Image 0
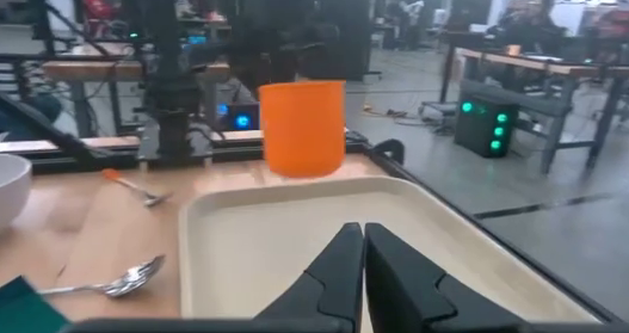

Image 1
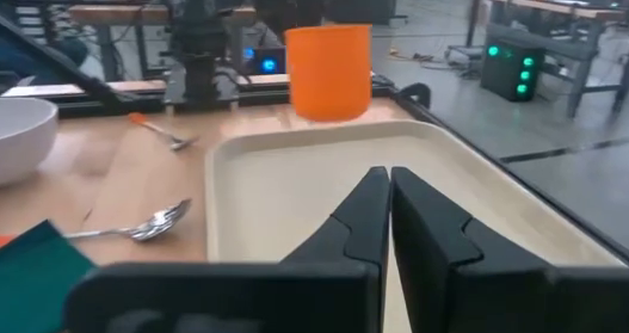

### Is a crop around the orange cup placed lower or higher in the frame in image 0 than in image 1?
lower

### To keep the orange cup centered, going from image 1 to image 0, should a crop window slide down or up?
down

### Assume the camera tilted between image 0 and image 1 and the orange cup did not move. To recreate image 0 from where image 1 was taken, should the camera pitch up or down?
up

